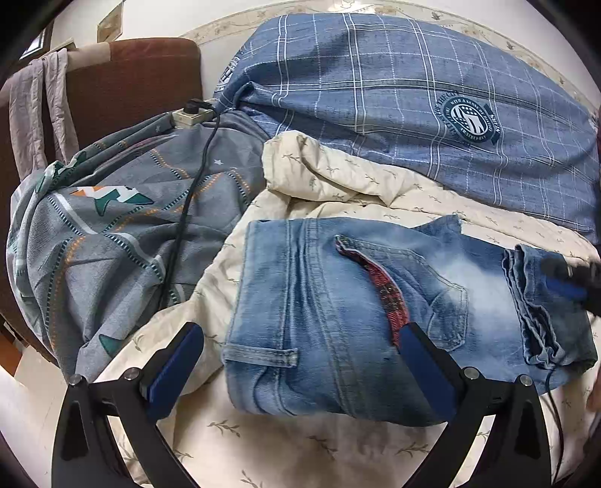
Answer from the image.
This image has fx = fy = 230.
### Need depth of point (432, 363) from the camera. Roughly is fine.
It's 7 centimeters away.

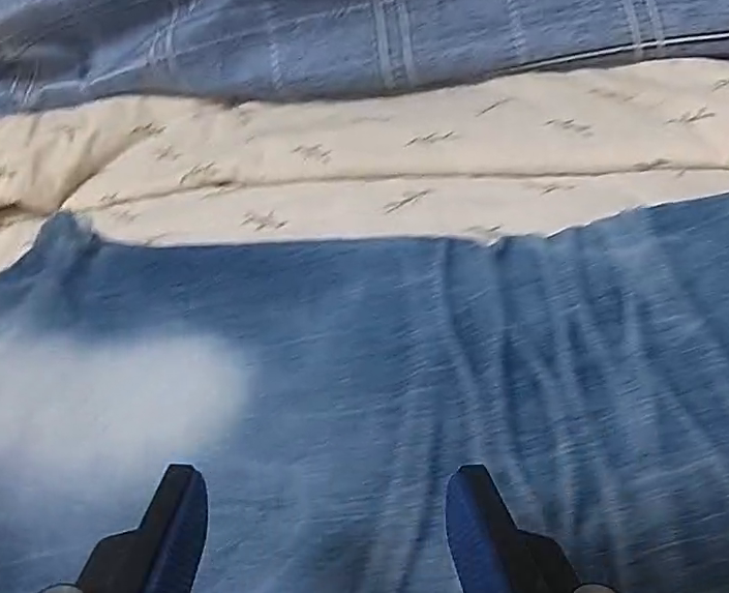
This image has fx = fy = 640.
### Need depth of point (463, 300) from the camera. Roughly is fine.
It's 22 centimeters away.

